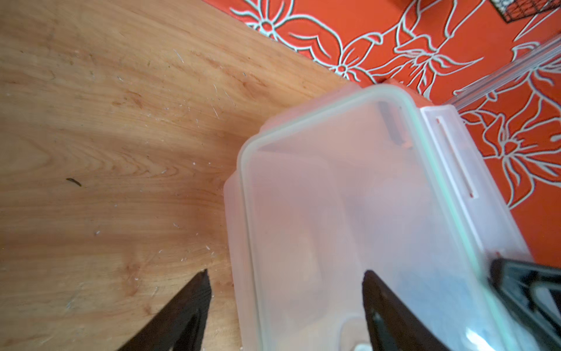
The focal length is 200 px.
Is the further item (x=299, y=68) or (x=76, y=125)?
(x=299, y=68)

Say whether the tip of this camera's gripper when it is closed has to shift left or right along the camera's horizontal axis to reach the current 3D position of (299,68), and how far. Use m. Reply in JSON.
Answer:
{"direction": "right", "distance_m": 0.035}

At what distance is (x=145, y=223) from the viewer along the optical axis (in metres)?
0.194

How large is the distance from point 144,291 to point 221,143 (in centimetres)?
17.0

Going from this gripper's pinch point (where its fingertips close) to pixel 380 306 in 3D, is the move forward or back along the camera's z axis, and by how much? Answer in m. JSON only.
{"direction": "back", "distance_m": 0.019}

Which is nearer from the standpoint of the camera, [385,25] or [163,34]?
[163,34]

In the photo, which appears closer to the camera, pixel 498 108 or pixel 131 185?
pixel 131 185

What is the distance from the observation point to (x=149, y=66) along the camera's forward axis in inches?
10.27

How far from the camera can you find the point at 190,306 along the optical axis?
0.079m

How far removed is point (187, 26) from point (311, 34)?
0.903ft

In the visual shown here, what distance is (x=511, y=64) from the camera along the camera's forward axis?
568 millimetres

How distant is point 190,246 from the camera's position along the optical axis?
0.205 metres

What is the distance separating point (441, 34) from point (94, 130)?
27.82 inches

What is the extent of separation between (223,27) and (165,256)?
372 mm

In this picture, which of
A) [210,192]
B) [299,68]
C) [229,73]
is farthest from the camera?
[299,68]

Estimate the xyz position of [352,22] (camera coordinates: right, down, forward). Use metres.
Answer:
(0.156, -0.314, 0.449)

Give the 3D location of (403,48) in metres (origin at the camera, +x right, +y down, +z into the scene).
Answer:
(0.312, -0.295, 0.512)

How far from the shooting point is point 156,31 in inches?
11.34

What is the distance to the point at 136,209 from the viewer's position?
19.4 cm

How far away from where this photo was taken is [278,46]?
435 millimetres

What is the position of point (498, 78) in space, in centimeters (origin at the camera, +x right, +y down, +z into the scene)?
(65.2, -25.9, 59.3)

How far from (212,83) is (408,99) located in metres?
0.274

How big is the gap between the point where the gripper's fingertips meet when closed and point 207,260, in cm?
14.5

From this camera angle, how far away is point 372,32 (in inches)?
18.56

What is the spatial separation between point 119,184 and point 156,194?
33 millimetres

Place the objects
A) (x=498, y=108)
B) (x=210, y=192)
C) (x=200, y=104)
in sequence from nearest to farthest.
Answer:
(x=210, y=192) < (x=200, y=104) < (x=498, y=108)

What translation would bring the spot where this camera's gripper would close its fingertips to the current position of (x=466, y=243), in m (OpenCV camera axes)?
(0.107, -0.010, 0.020)
